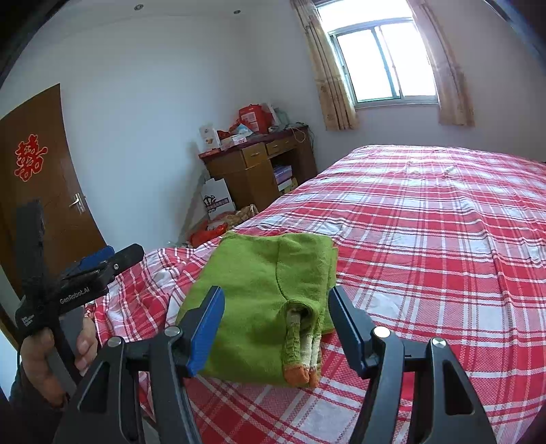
<question>Find the distance between the orange cuff at <302, 374> and the camera. (Unit: cm) Answer in a sentence.</question>
<answer>The camera is separated from the orange cuff at <302, 374> by 16.3 cm.</answer>
<question>How far would I have to move to get from the orange cuff at <302, 374> to the garment at <259, 294> in a straight line in cm? Answer in a sentence.</question>
<answer>The distance of the orange cuff at <302, 374> from the garment at <259, 294> is about 13.3 cm.</answer>
<question>Say which is nearer to the lens: point <176, 145> or the garment at <259, 294>. Answer in a sentence.</question>
<answer>Of point <176, 145> and the garment at <259, 294>, the camera is closer to the garment at <259, 294>.</answer>
<question>Point <387, 305> and point <149, 249>: distance in cm? Answer in a sentence.</question>
<answer>A straight line from point <387, 305> to point <149, 249> would be 175.8 cm long.</answer>
<question>what depth is point <249, 280> at
(Unit: cm) Answer in a sentence.</question>
<answer>Point <249, 280> appears at a camera distance of 30.5 cm.</answer>
<question>How far from point <275, 215> is point <249, 280> in cm? Answer in a sentence.</question>
<answer>The segment joining point <249, 280> and point <275, 215> has a length of 27.7 cm.</answer>
